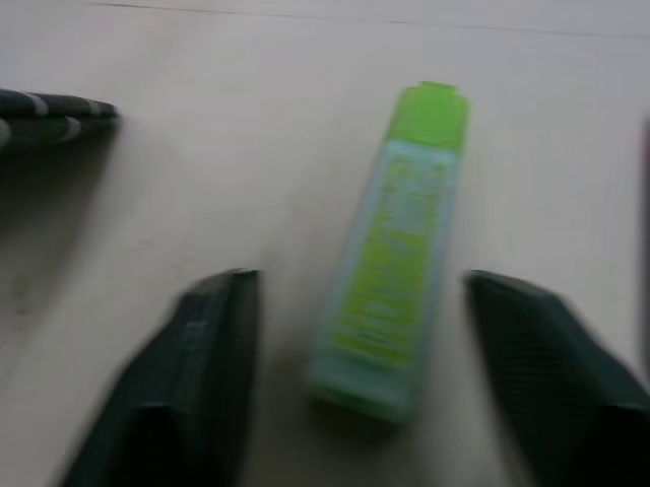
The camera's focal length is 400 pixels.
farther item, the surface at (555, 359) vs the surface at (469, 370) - The surface at (469, 370)
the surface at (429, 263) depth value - 0.092 metres
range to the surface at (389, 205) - 0.101 metres
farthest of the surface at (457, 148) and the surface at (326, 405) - The surface at (457, 148)
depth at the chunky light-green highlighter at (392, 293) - 0.087 metres
